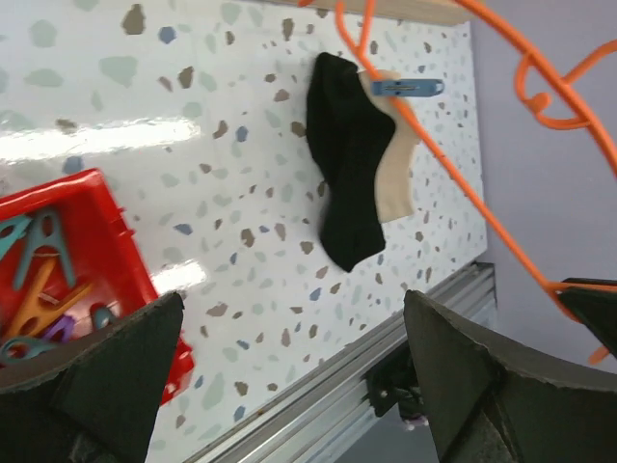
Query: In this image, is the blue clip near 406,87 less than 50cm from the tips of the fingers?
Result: yes
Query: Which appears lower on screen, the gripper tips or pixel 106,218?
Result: the gripper tips
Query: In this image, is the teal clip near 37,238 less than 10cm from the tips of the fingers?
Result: no
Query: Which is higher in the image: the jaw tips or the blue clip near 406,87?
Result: the blue clip near 406,87
